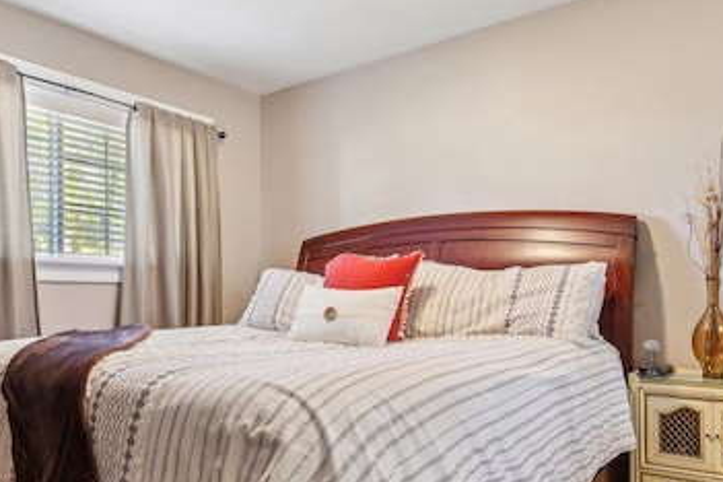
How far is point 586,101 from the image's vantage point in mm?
3054

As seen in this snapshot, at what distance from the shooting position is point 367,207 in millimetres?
3671

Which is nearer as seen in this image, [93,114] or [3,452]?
[3,452]

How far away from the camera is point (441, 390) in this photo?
135 centimetres

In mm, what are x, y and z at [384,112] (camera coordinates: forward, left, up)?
(3676, -109, 756)

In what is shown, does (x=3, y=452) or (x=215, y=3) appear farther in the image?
(x=215, y=3)

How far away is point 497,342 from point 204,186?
215 cm

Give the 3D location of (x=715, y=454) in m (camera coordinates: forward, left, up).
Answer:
(2.26, -1.28, -0.79)

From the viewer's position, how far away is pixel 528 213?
3042 millimetres

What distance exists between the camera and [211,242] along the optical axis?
11.8 feet

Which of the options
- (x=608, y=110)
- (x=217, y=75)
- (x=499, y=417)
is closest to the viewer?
(x=499, y=417)

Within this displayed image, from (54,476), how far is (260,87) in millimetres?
3240

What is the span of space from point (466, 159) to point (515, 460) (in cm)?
213

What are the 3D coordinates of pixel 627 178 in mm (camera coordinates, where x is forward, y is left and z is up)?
(2922, -1194, 270)

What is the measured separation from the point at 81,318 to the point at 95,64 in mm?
1378

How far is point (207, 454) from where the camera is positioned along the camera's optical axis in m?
1.09

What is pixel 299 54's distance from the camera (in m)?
3.60

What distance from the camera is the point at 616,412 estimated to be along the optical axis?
7.41 feet

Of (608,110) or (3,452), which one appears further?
(608,110)

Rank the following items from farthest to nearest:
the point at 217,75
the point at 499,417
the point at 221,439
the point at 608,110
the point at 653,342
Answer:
the point at 217,75 > the point at 608,110 > the point at 653,342 > the point at 499,417 > the point at 221,439

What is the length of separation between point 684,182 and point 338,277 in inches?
61.1

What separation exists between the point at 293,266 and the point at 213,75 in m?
1.35

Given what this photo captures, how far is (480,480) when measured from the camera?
4.26 feet
